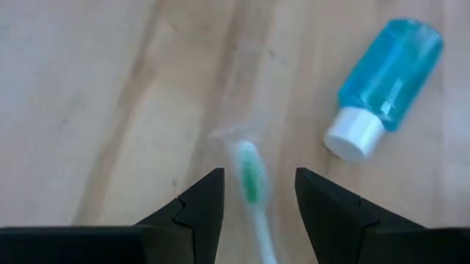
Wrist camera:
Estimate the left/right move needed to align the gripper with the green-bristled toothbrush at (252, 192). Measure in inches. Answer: 0.1 in left
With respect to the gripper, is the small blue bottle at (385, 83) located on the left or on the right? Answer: Right
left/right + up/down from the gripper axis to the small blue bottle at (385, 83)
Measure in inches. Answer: 2.6 in right, 1.5 in up
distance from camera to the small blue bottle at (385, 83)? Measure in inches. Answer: 4.7 in
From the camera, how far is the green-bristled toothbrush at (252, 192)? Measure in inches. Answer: 4.8 in
